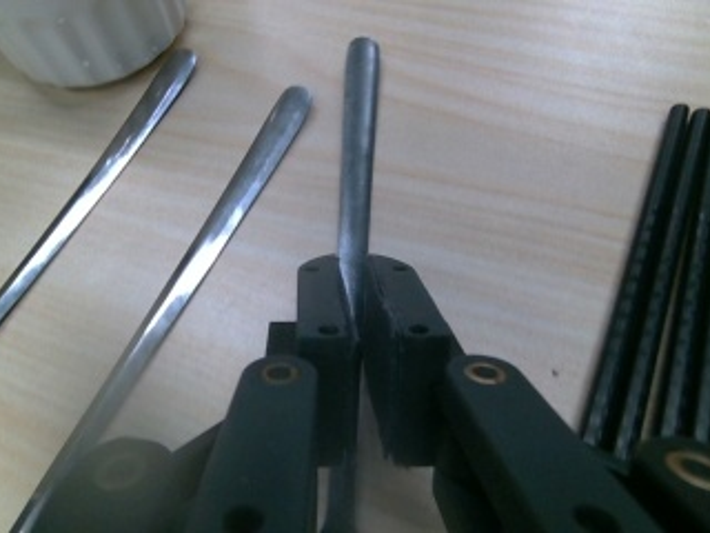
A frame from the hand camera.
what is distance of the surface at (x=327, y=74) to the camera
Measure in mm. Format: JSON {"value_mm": 151}
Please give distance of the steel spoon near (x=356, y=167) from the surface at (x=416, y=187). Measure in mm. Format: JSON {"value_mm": 17}
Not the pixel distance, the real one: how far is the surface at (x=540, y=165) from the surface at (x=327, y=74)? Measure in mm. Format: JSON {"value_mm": 69}
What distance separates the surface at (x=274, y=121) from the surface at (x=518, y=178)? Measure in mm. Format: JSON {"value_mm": 70}
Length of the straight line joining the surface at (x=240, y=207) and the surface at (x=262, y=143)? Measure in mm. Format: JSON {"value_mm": 22}
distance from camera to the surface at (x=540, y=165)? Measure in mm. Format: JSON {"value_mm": 135}
